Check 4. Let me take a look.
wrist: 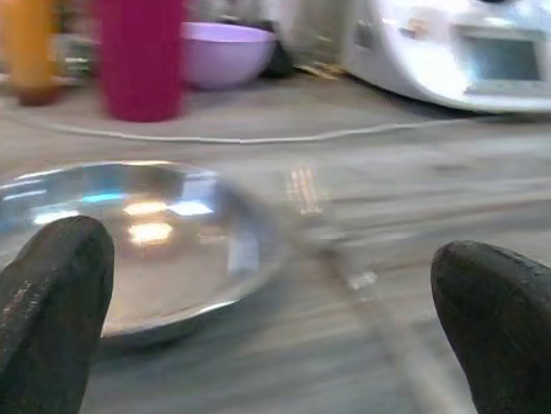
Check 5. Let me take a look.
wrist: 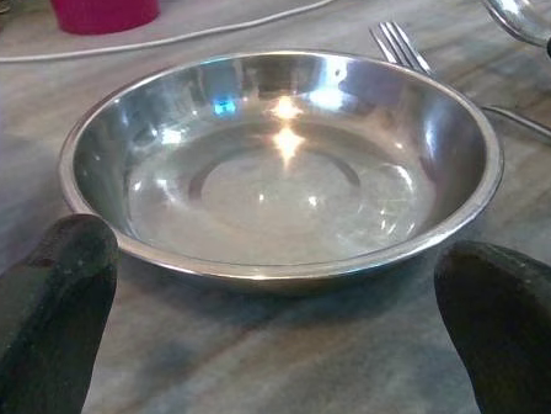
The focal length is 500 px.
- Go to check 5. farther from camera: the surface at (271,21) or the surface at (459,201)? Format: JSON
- {"answer": "surface at (271,21)"}
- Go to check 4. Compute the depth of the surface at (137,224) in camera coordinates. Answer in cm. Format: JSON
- {"answer_cm": 28.5}
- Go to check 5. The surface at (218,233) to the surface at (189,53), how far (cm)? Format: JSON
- {"answer_cm": 19.3}
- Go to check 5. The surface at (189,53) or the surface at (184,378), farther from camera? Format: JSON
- {"answer": "surface at (189,53)"}
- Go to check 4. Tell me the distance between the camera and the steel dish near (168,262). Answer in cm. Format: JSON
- {"answer_cm": 26.3}
